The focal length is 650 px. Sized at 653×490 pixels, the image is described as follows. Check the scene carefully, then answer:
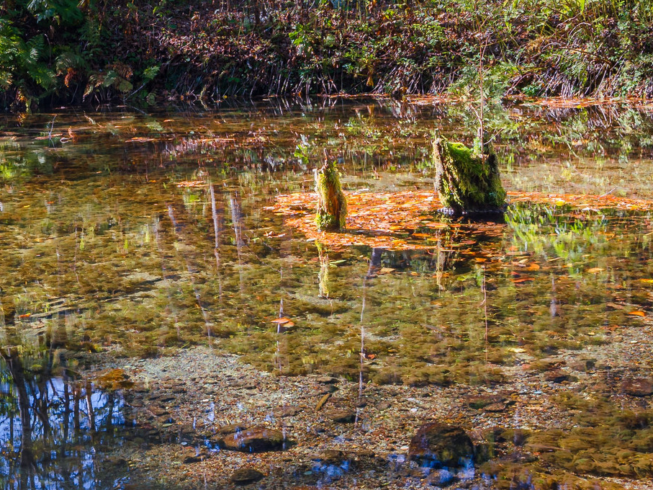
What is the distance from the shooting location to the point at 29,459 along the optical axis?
2.63 m

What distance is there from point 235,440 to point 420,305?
1.71 m

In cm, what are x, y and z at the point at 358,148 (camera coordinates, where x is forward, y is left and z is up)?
(978, -49, 146)

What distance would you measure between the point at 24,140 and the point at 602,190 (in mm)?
9747

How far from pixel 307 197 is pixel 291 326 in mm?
3348

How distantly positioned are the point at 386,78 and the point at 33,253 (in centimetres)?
1404

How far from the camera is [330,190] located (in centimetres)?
557

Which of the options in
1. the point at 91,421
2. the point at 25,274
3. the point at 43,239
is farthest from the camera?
the point at 43,239

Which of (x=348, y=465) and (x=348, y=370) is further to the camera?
(x=348, y=370)

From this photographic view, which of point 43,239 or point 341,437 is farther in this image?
point 43,239

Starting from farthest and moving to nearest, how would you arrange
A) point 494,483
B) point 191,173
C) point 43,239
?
point 191,173 > point 43,239 > point 494,483

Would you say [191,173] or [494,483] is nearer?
[494,483]

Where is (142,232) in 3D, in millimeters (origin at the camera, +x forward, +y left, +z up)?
(5826, 1647, 113)

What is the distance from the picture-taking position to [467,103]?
50.3 feet

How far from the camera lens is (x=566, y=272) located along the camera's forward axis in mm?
4434

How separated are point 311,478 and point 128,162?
25.3 feet

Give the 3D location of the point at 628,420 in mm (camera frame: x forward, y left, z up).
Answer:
(2680, -1261, -733)

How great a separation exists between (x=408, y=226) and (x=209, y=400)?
10.1ft

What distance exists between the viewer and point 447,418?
2.78 meters

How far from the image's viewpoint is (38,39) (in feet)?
55.8

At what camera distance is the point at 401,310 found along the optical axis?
13.1 feet

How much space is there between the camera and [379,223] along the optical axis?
19.1 feet

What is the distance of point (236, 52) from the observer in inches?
715
